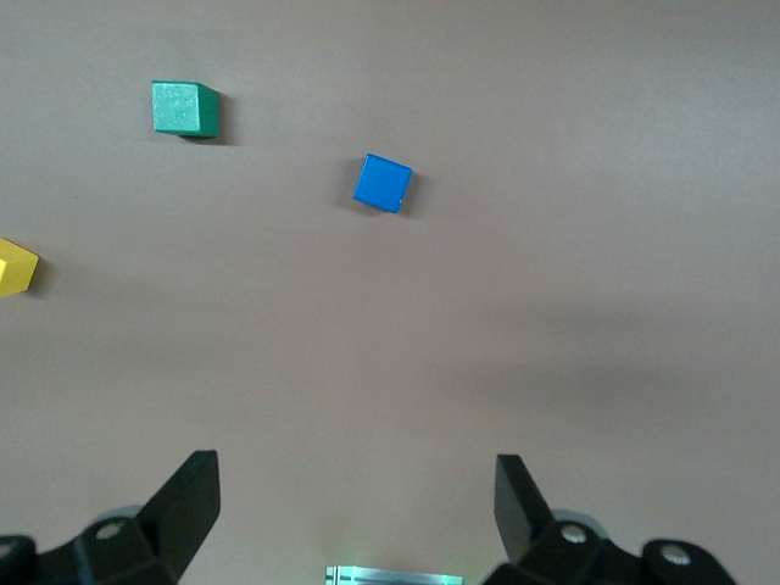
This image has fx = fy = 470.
As viewed from the wrist camera, by how much is the green cube at (x=185, y=106) above or below the gripper's line? Round it. Moving 21 cm up aligns it.
Camera distance of the blue block at (x=383, y=182)? Round it. Looks like 49 cm.
What left-right and up-down translation of the end effector aligns it with the blue block at (x=383, y=182), leaving depth alone? Round it. 0 cm right and 14 cm up should do it.
Does reaching the green cube at (x=185, y=106) mean moving the hand left or right? Hmm, left.
